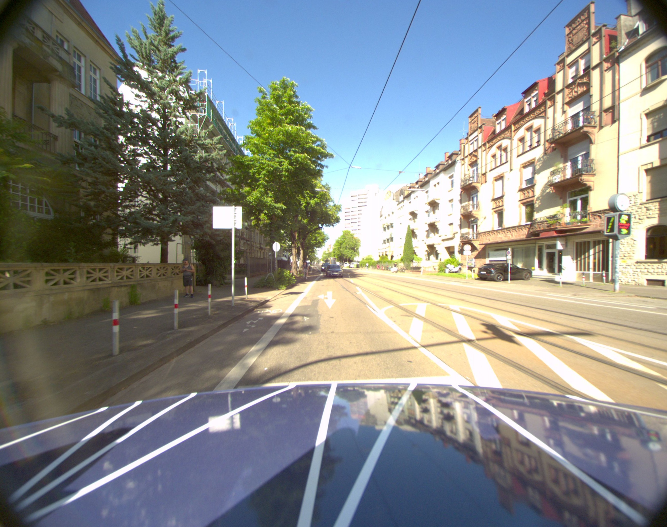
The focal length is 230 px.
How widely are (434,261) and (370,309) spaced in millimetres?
33406

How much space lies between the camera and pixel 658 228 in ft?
45.3

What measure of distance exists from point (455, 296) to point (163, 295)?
510 inches

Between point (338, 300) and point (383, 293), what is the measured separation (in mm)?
2920

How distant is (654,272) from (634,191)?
5149mm

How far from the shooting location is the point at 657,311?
29.7 ft

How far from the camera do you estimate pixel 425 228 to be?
42253 millimetres

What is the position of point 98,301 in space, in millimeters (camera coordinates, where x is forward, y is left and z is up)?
(6577, 6634, -1007)

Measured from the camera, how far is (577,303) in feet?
34.0

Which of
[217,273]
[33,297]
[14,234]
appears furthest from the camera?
[217,273]

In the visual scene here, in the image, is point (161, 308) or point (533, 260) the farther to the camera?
point (533, 260)

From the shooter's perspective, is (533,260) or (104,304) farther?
(533,260)

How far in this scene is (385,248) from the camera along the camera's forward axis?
59.4 m

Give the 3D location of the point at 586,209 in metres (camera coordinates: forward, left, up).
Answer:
(17.63, -18.90, 4.28)

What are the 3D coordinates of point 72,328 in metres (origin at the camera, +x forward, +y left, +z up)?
(5.59, 6.27, -1.49)

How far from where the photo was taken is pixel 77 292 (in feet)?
19.7

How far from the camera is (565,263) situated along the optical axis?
61.0 ft

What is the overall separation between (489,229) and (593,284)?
12.4m

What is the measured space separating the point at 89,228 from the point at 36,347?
304 inches

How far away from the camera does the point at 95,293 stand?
21.3ft

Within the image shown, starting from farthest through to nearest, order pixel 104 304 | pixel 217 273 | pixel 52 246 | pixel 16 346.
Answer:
pixel 217 273 → pixel 52 246 → pixel 104 304 → pixel 16 346

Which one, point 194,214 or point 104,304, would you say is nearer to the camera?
point 104,304

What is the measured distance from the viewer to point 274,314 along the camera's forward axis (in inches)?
313
